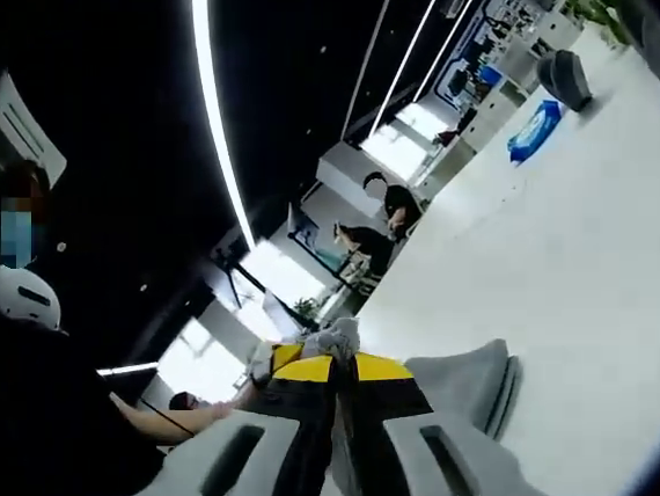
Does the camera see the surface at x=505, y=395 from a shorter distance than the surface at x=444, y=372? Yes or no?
yes
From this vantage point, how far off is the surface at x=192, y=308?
approx. 417 cm
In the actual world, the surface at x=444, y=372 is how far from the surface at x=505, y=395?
approx. 11 cm
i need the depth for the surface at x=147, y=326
approx. 317 cm
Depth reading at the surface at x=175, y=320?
approx. 385 cm
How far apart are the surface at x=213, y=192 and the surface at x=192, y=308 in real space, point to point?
approx. 252 cm
